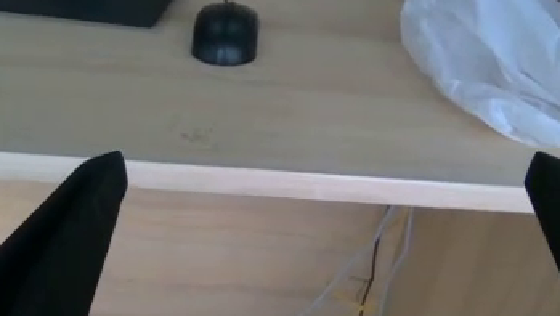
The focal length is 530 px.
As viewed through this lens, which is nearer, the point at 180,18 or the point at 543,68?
the point at 543,68

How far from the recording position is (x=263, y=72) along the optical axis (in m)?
0.39

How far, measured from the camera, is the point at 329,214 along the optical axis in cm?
86.0

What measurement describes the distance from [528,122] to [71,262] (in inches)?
12.40

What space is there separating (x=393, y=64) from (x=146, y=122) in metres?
0.21

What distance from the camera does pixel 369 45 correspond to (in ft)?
1.47

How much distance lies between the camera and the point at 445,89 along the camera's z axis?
372 mm

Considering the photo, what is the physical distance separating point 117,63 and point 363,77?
0.596 feet

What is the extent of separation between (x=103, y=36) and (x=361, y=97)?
20.8 centimetres

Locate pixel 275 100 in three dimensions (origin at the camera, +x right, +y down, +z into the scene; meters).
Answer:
(-0.004, -0.039, 0.361)

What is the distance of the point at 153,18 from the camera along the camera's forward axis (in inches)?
17.44

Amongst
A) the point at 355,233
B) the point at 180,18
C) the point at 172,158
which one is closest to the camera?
the point at 172,158

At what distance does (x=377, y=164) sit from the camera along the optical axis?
0.31 meters

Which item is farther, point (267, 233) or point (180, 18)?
point (267, 233)

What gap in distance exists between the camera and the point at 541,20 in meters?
0.33

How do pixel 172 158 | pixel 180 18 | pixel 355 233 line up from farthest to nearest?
pixel 355 233 → pixel 180 18 → pixel 172 158

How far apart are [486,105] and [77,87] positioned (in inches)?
10.69

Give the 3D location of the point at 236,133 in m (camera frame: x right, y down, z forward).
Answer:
(-0.027, -0.014, 0.324)

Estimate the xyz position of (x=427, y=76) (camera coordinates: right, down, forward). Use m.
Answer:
(0.115, -0.063, 0.408)

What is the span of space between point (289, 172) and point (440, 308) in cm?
49.5

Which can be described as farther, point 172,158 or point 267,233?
point 267,233

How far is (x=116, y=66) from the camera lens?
0.38 metres

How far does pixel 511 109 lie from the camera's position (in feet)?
1.10
